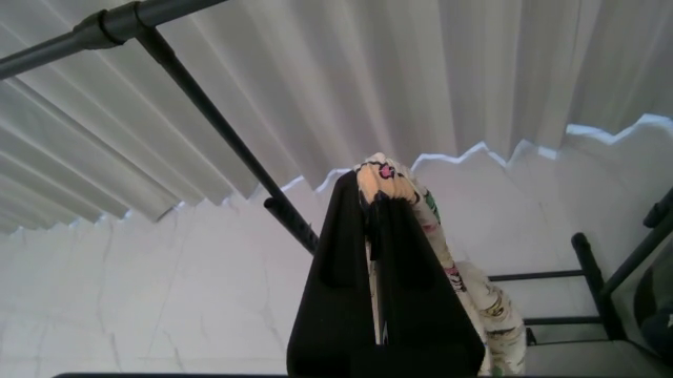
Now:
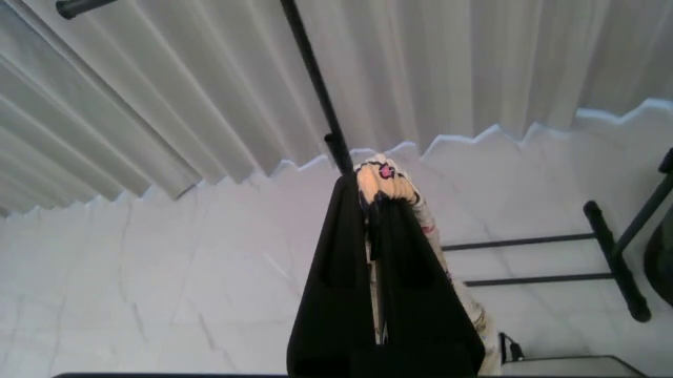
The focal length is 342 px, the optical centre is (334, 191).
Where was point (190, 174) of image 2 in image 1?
[169, 197]
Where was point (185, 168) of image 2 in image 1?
[163, 190]
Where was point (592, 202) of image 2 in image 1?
[580, 234]
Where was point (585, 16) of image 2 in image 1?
[569, 35]
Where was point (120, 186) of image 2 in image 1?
[100, 210]
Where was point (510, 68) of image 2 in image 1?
[491, 89]
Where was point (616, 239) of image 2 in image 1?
[607, 278]
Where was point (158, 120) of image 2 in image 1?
[126, 147]
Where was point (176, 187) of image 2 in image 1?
[155, 210]
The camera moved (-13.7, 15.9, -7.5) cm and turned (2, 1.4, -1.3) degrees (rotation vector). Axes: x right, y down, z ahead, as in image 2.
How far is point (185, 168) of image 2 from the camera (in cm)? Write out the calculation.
Match in image 1: (163, 190)
Lens distortion: small
With the camera's turn undone = (163, 190) rotated by (-2, -1.4, 1.3) degrees = (152, 198)
Disparity in x = 152 - 185 = -33 px
Pixels from centre = 152 - 334 = -182 px
Depth = (focal length * move right - pixels from centre * move ahead) / disparity = (342 * (-13.7) - (-182) * (-7.5)) / (-33) = (-4685.4 - 1365) / (-33) = -6050.4 / (-33) = 183.3 cm
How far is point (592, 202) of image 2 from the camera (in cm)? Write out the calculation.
Match in image 1: (580, 234)
Lens distortion: small
With the camera's turn undone = (580, 234) rotated by (-2, -1.4, 1.3) degrees = (568, 251)
Disparity in y = 251 - 202 = 49 px
Pixels from centre = 251 - 191 = 60 px
Depth = (focal length * move down - pixels from centre * move ahead) / disparity = (342 * 15.9 - 60 * (-7.5)) / 49 = (5437.8 - (-450)) / 49 = 5887.8 / 49 = 120.2 cm
